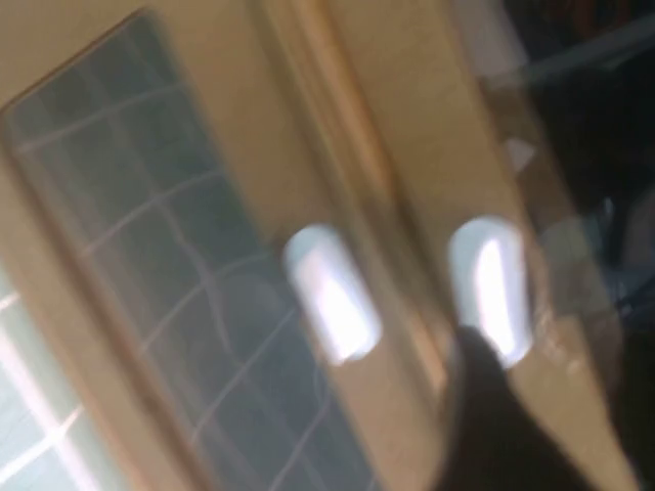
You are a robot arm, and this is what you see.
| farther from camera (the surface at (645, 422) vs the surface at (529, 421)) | surface at (645, 422) |
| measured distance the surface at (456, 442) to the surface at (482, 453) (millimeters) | 5 |
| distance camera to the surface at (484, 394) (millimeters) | 84 |
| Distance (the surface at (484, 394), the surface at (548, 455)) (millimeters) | 18 |
